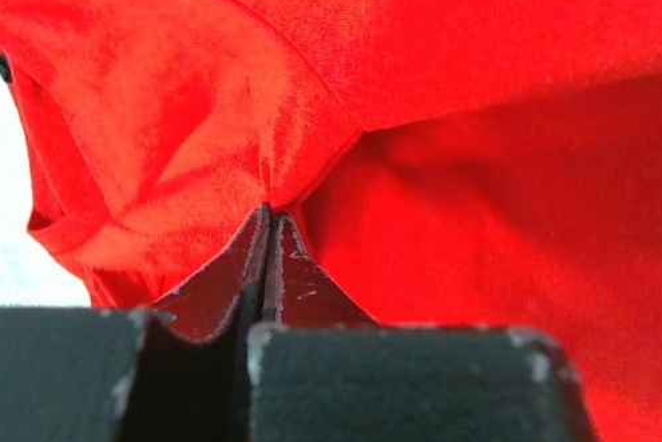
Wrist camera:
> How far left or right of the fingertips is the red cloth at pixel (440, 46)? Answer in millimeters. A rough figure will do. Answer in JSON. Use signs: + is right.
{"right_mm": 45}
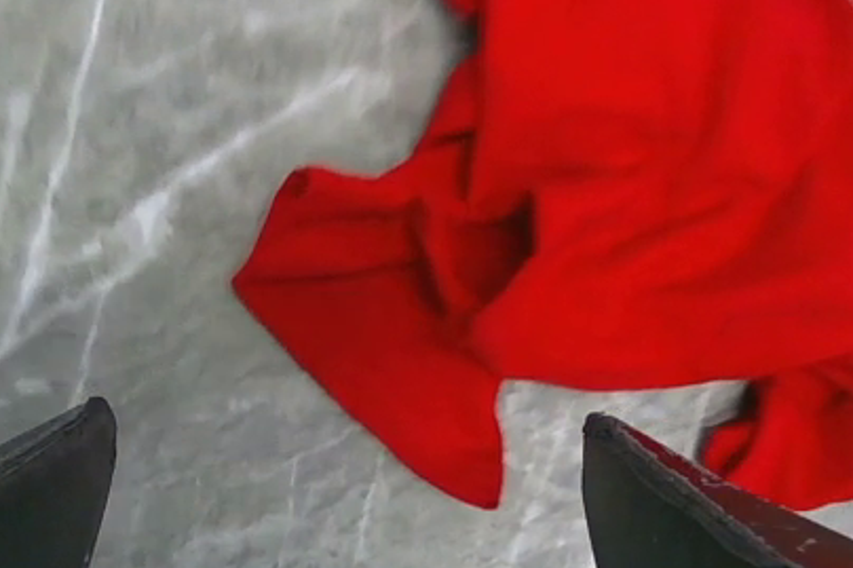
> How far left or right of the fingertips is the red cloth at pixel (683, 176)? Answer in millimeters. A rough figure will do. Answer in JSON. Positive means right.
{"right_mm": 121}
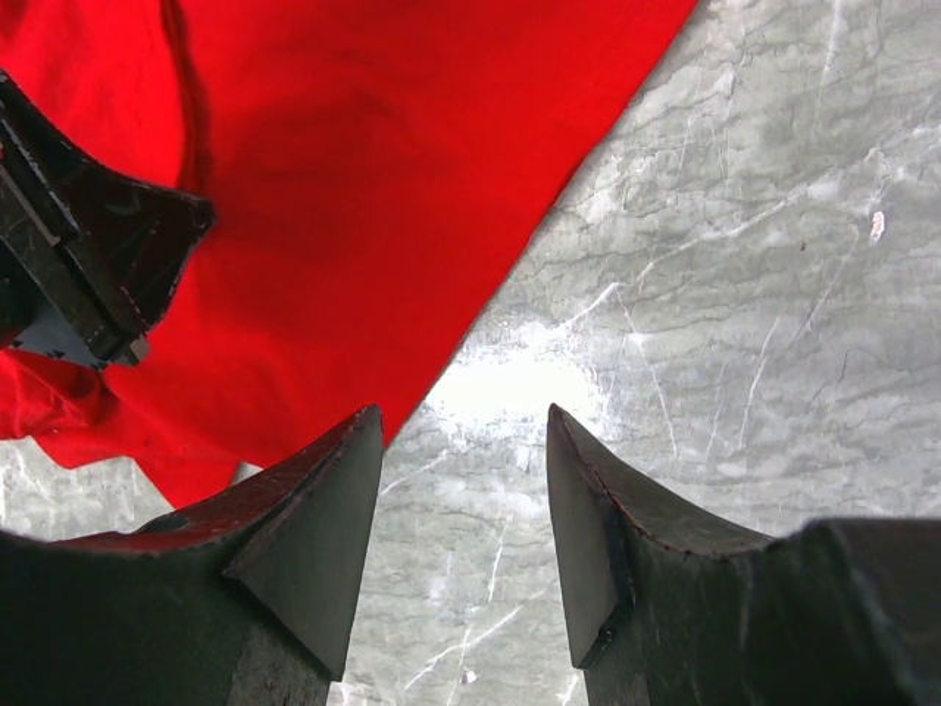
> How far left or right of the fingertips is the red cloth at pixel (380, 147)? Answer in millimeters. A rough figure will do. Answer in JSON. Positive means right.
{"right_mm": -37}
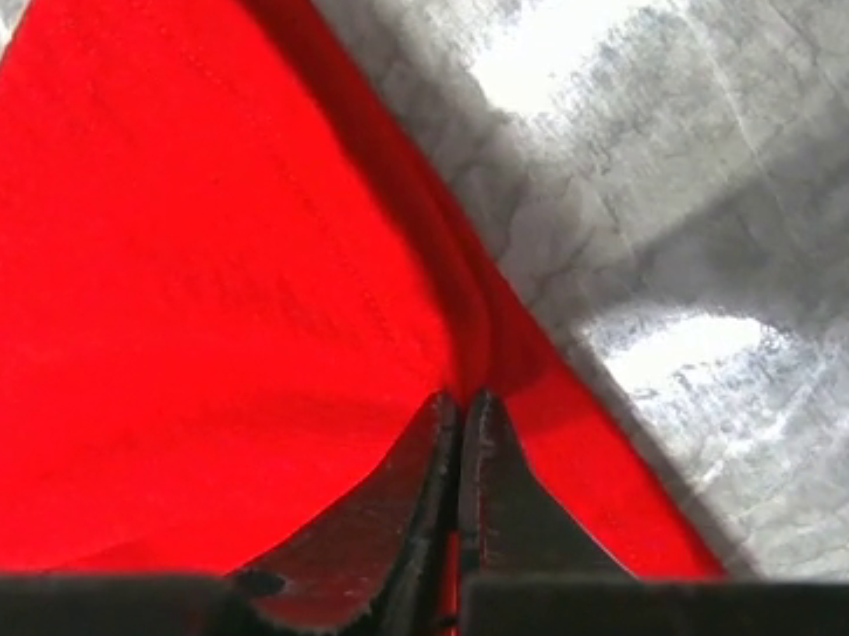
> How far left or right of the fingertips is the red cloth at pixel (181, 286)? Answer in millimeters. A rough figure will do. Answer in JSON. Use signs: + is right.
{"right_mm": -59}
